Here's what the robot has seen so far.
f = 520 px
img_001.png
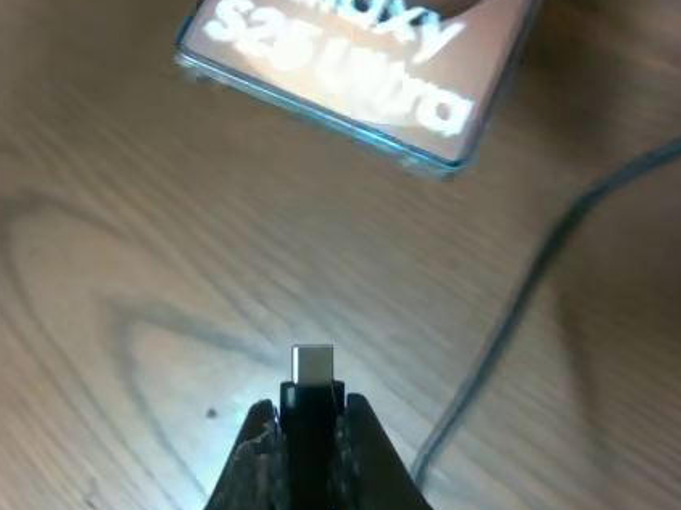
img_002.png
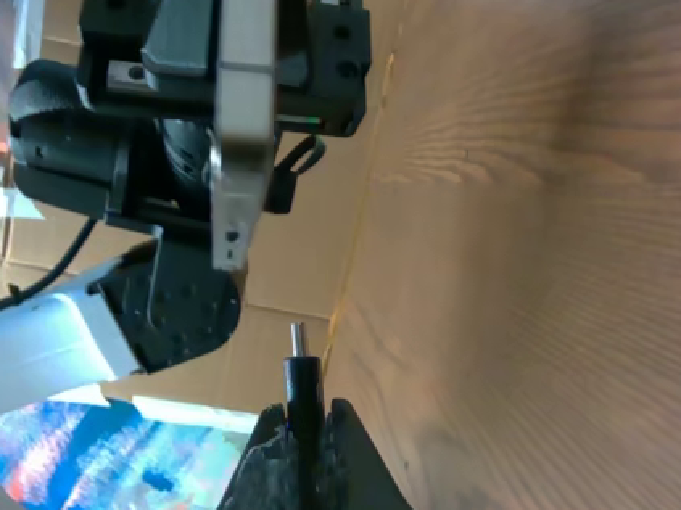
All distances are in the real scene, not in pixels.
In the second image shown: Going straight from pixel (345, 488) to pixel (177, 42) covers 13 centimetres.
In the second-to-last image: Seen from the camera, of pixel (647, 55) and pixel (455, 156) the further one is pixel (647, 55).
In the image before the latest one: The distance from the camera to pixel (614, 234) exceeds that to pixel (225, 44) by 8 centimetres.
